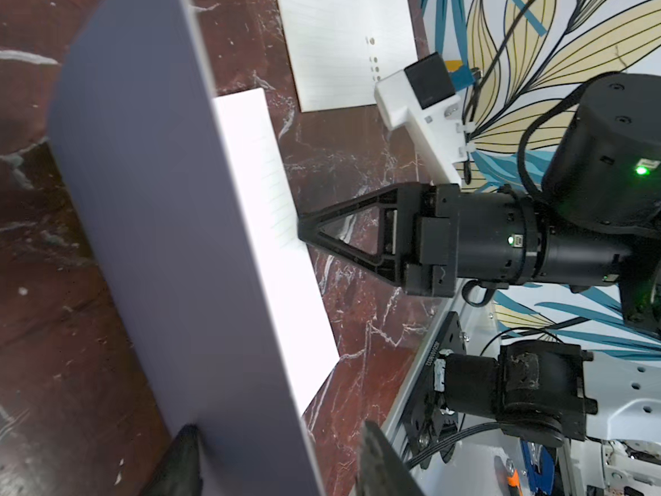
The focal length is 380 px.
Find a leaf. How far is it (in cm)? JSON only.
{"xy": [644, 26], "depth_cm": 48.4}
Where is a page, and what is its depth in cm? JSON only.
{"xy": [292, 294], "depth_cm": 28.4}
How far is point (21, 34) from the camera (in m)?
0.16
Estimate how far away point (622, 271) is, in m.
0.23
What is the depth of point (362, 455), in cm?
8.5
